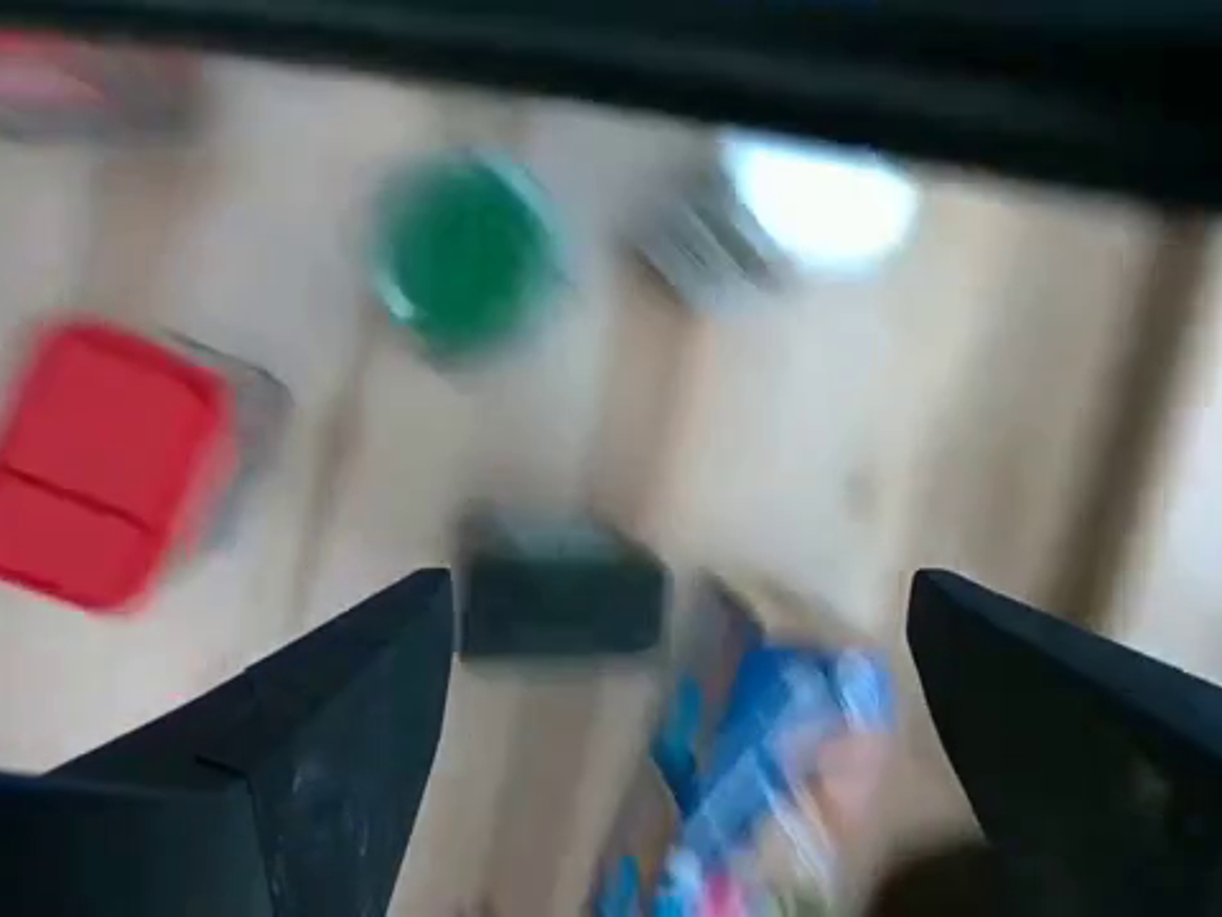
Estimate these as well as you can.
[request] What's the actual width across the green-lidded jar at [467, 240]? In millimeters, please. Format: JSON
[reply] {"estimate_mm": 41}
